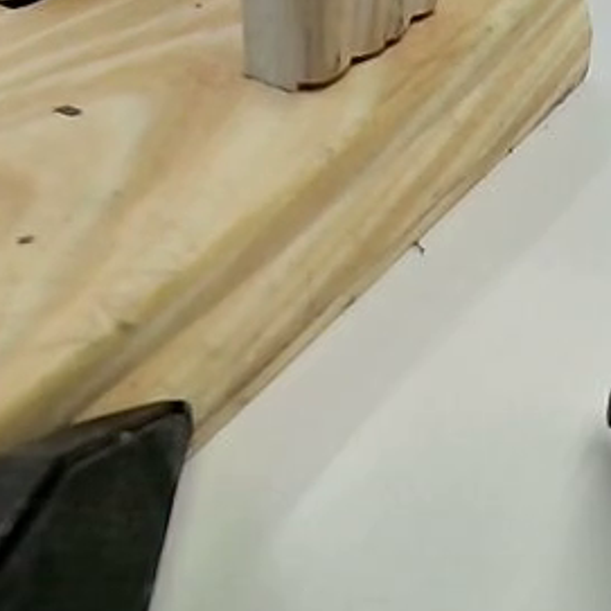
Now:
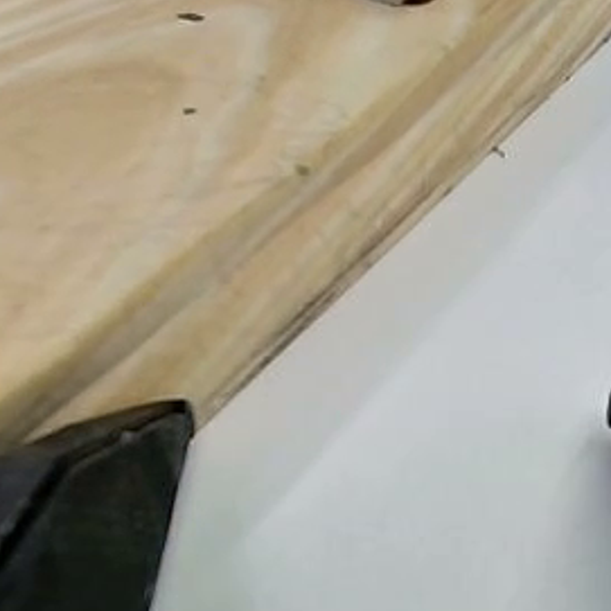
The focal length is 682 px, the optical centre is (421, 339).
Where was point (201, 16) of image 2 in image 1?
[79, 110]
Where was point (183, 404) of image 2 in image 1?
on the gripper
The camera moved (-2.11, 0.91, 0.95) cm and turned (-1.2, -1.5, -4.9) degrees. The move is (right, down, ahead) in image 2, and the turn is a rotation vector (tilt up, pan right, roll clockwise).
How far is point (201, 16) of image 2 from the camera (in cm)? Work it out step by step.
In image 1: (79, 110)
Lens distortion: small
Without the rotation = (79, 110) rotated by (1.2, 1.5, 4.9) degrees = (120, 69)
Shift in x = 120 − 201 = -81 px
Pixels from centre = 120 − 421 = -301 px
Depth = (focal length × move right − pixels from centre × move ahead) / shift = (682 × (-2.11) − (-301) × 0.95) / (-81) = (-1439.02 − (-285.95)) / (-81) = -1153.07 / (-81) = 14.2 cm
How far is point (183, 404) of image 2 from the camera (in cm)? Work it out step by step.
In image 1: it moves with the camera, so can't triangulate
Depth ≈ 9.8 cm
